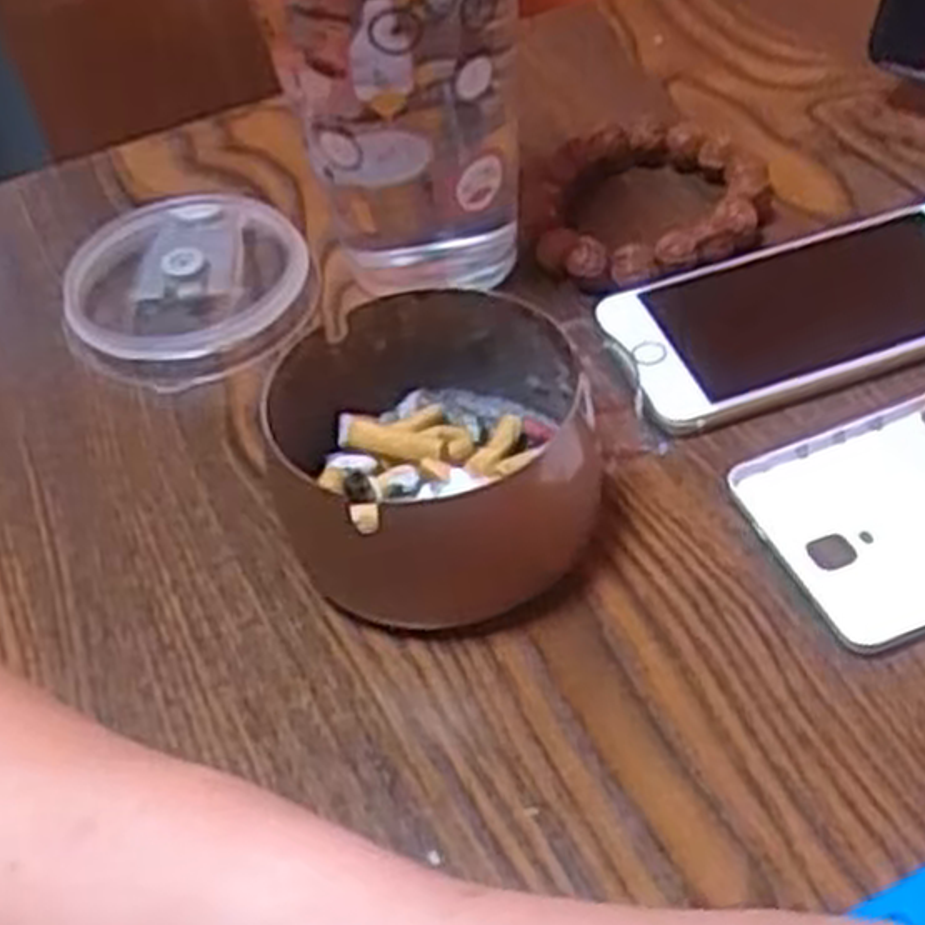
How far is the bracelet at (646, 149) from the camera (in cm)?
46.3
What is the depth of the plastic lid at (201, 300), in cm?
45.1
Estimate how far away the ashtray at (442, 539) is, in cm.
36.9
